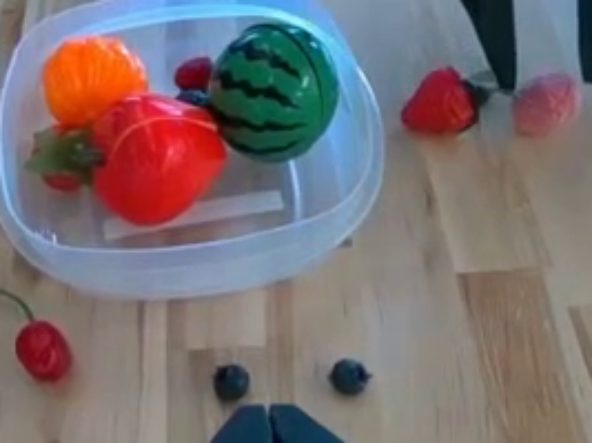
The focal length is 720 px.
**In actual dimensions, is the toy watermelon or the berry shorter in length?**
The berry.

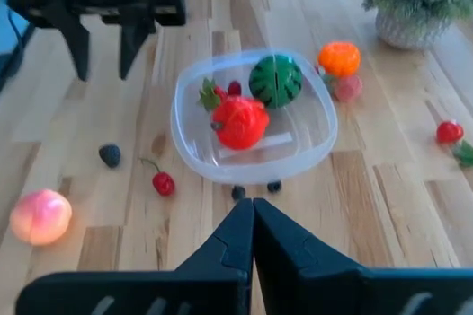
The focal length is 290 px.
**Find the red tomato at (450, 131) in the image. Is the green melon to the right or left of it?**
Left.

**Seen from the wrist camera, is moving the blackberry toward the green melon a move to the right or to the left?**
Right.

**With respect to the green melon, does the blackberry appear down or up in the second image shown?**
Down.

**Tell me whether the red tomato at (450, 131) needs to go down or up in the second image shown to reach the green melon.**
Up.

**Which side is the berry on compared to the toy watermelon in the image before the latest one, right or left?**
Right.

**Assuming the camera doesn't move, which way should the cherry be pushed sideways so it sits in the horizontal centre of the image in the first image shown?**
Right.

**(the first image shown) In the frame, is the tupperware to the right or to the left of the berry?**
Left.

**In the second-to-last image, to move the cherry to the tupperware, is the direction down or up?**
Up.

